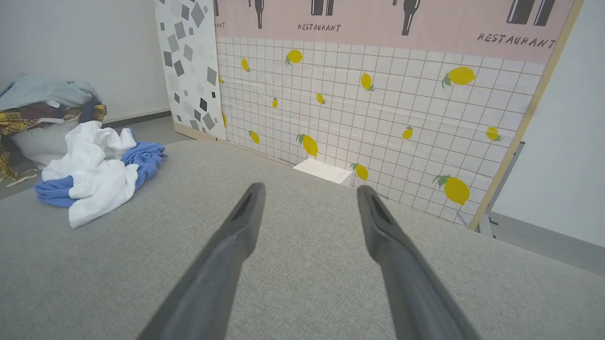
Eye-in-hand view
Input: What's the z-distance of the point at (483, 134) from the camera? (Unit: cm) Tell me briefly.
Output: From the lens, the point at (483, 134) is about 68.7 cm away.
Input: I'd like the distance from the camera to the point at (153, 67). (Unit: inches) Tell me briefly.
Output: The distance from the camera to the point at (153, 67) is 67.4 in.
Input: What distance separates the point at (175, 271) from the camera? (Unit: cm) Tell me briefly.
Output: The range from the camera to the point at (175, 271) is 25.5 cm.
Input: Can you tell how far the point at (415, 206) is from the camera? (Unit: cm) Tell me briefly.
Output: Measured from the camera, the point at (415, 206) is 88.1 cm away.
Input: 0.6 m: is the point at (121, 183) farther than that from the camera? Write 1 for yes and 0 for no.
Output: 0
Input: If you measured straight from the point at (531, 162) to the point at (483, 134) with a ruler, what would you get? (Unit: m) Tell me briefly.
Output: The Euclidean distance from the point at (531, 162) to the point at (483, 134) measures 0.288 m.
